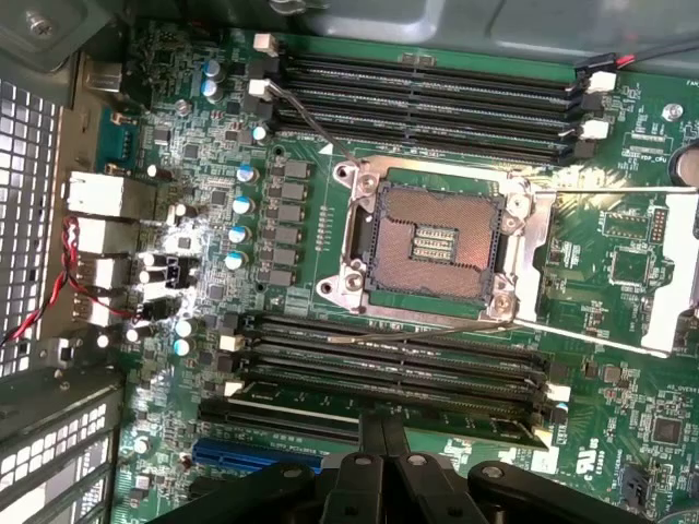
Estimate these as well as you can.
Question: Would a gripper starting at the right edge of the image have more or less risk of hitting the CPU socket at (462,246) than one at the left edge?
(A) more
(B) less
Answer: (A)

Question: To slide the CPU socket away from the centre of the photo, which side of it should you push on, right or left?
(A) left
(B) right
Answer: (A)

